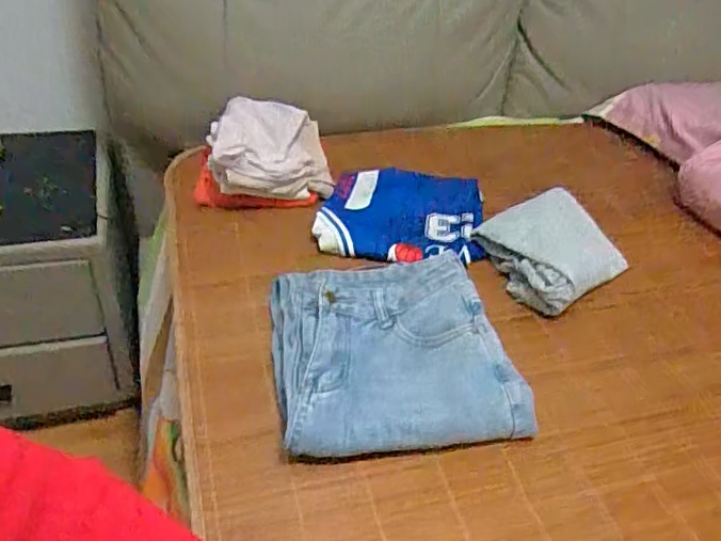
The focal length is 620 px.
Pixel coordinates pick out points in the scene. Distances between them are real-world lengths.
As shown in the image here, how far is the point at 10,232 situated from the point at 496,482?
0.89m

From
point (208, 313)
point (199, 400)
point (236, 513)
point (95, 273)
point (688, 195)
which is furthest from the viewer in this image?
point (95, 273)

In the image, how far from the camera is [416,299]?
721mm

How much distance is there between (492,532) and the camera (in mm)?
557

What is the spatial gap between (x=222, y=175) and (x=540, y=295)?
1.581 ft

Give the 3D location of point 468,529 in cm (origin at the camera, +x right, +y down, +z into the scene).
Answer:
(9.9, 23.6, 55.7)

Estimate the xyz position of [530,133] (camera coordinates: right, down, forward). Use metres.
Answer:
(0.351, -0.281, 1.271)

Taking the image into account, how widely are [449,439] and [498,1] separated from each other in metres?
0.91

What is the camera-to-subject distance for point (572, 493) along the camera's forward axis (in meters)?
0.59

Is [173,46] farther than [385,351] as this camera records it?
Yes

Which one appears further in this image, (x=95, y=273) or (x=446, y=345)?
(x=95, y=273)

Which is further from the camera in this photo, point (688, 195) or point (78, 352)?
point (78, 352)

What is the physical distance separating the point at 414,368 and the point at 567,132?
823mm

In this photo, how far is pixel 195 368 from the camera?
0.70 m

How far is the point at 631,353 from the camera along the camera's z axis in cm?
75.7

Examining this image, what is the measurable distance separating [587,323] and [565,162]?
57.5 cm

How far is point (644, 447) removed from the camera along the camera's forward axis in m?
0.65

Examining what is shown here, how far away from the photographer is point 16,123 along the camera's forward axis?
124.3 cm

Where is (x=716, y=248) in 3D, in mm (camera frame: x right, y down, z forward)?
(573, -36, 975)

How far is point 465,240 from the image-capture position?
0.88 metres

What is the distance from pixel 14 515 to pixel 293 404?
340mm

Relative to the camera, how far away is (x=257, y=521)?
54.8cm

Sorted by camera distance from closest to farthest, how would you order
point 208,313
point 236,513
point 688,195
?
point 236,513 < point 208,313 < point 688,195
